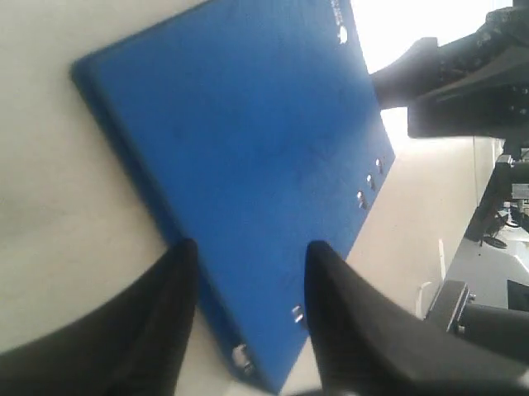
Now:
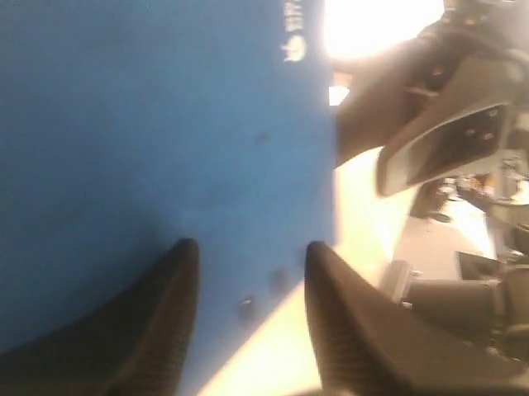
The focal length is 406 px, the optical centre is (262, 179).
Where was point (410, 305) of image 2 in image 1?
[463, 328]
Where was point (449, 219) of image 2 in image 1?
[503, 245]
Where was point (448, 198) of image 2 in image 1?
[504, 222]
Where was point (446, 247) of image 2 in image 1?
[497, 274]
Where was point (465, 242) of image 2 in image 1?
[518, 270]
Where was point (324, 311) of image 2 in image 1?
on the gripper
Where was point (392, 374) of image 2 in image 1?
on the gripper
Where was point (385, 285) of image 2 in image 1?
[441, 305]
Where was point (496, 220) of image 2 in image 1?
out of view
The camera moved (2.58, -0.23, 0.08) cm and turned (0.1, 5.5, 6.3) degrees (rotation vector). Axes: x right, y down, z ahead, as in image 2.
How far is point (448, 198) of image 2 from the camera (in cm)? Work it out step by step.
In image 1: (504, 222)
Lens distortion: small
With the camera's turn undone = (504, 222) rotated by (-0.1, -5.5, -6.3) degrees = (457, 197)
Parallax in x = 457 − 448 = 9 px, too small to triangulate
Depth ≈ 122.4 cm
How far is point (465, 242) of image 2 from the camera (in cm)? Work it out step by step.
In image 1: (518, 270)
Lens distortion: small
With the camera's turn undone = (518, 270) rotated by (-0.1, -5.5, -6.3) degrees = (474, 241)
Parallax in x = 474 − 465 = 9 px, too small to triangulate
Depth ≈ 120.6 cm
